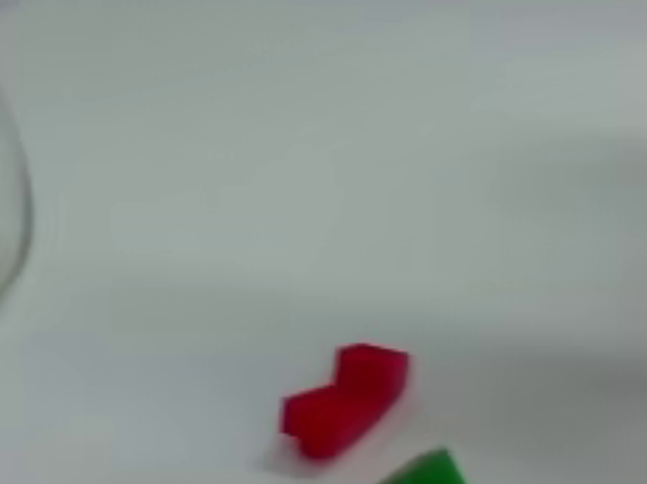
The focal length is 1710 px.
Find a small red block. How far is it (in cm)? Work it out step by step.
Location: (369, 372)
Endpoints: (336, 364), (407, 382)
Apparent span = sqrt((407 - 336)^2 + (382 - 364)^2) = 73 px
Real span: about 1.9 cm
Distance = focal length * real span / apparent span = 1710 * 1.9 / 73 = 44.5 cm
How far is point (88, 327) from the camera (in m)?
0.515
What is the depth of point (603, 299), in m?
0.512
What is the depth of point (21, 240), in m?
0.538
